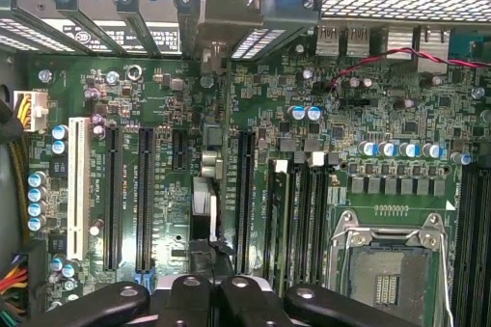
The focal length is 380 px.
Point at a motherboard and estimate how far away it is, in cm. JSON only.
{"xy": [319, 172], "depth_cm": 22.9}
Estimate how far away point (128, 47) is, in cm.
21.2
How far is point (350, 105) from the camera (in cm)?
22.9
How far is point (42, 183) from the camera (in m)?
0.23
